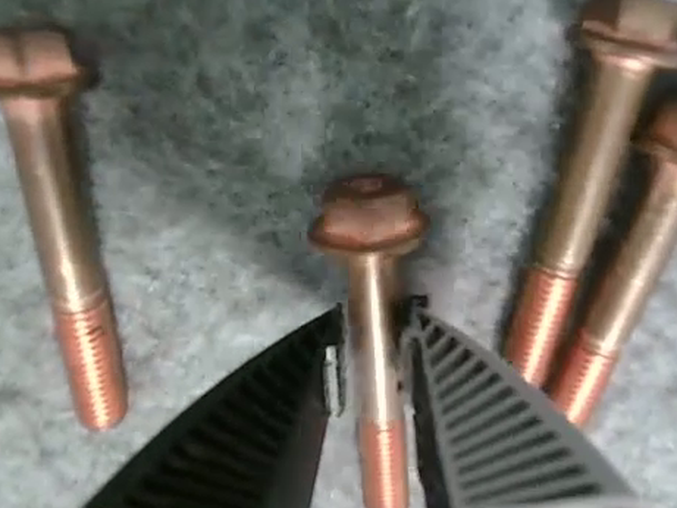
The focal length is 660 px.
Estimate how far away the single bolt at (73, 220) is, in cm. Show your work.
Physical size ≈ 7.1 cm
Edges: (4, 28), (121, 351)
Size in pixels = √((121 - 4)² + (351 - 28)²) = 344 px
Distance = focal length × physical size / size in pixels = 660 × 7.1 / 344 = 13.6 cm
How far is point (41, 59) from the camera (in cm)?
12.0
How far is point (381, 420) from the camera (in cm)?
13.6
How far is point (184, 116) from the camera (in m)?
0.136
